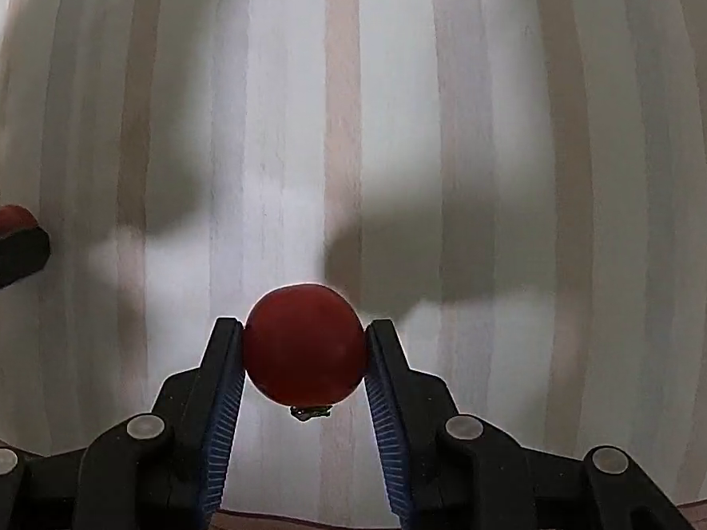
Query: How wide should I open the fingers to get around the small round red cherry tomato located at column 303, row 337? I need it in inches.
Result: 1.2 inches
